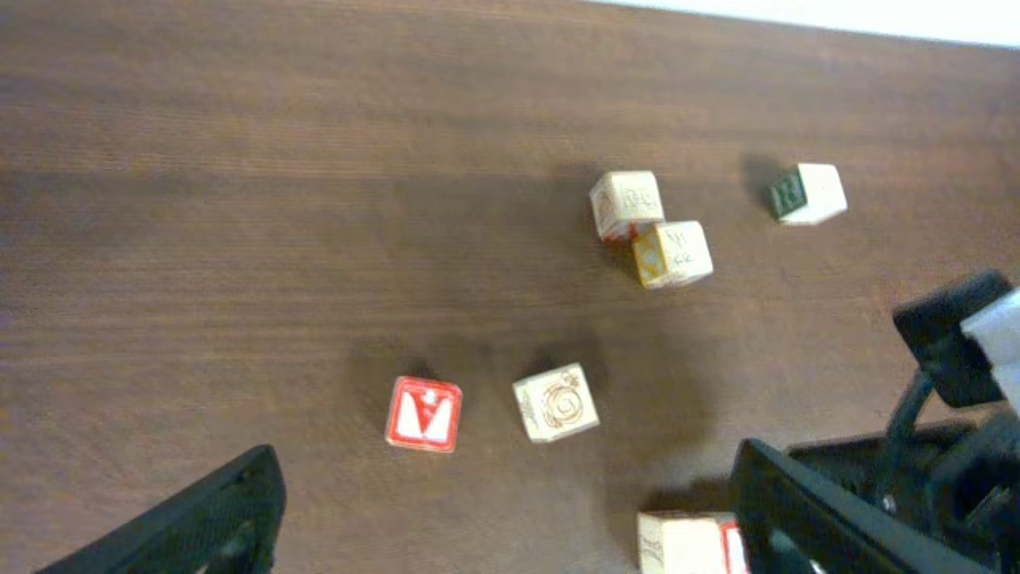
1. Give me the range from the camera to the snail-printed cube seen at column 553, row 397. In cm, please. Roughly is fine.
About 26 cm from the camera.
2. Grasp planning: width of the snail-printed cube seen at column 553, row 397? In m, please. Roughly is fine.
It's about 0.04 m across.
